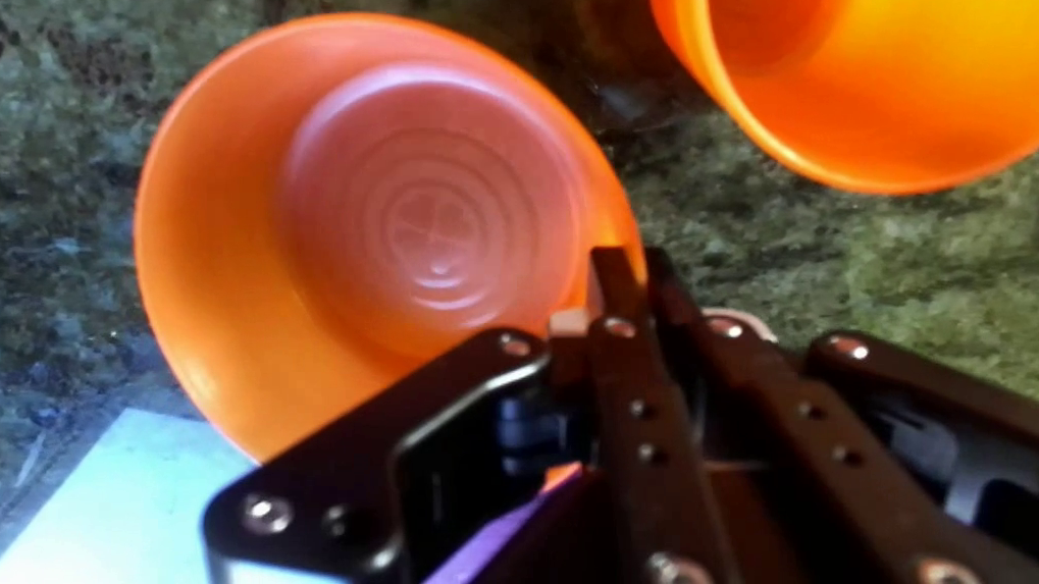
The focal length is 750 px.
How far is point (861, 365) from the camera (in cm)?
11.5
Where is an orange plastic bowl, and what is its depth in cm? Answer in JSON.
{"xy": [382, 200], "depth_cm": 20.2}
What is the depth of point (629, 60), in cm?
20.6
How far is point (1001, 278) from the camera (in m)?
0.227
